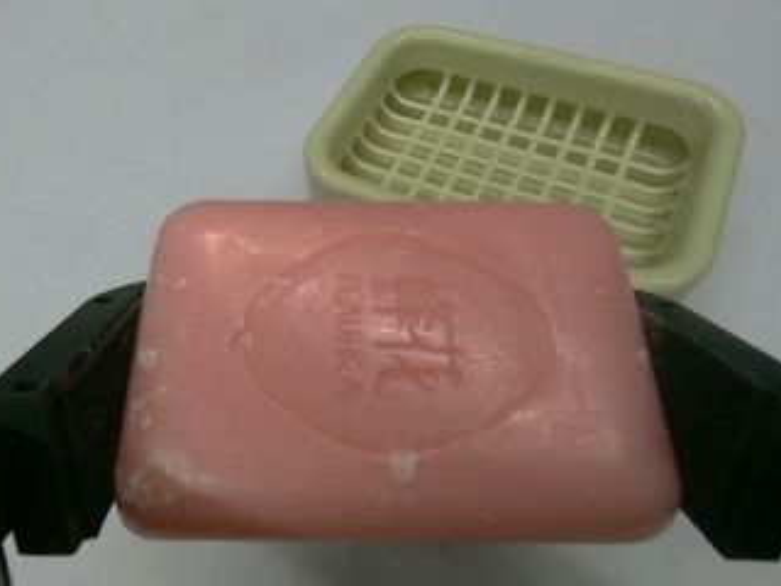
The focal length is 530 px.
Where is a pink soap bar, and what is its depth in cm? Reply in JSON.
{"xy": [394, 384], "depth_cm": 7.0}
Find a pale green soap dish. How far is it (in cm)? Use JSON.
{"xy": [469, 115], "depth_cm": 20.1}
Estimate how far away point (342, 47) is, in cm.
24.5
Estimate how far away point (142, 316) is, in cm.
7.9
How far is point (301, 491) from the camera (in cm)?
6.4
